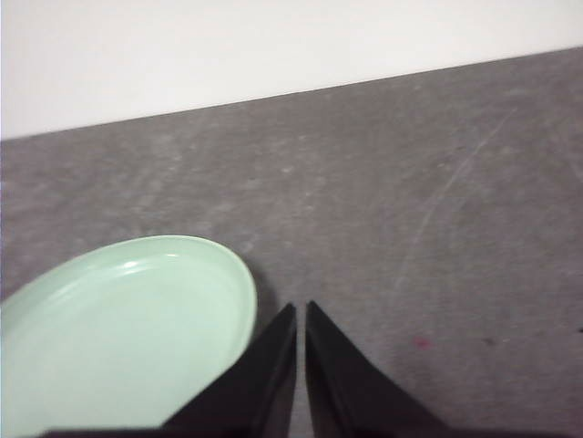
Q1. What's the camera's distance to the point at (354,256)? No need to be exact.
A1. 32 cm

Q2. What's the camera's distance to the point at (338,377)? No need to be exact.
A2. 8 cm

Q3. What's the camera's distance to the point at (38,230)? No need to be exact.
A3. 44 cm

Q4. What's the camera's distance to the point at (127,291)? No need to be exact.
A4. 32 cm

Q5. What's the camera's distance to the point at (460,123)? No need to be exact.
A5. 48 cm

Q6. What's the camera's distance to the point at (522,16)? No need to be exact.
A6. 61 cm

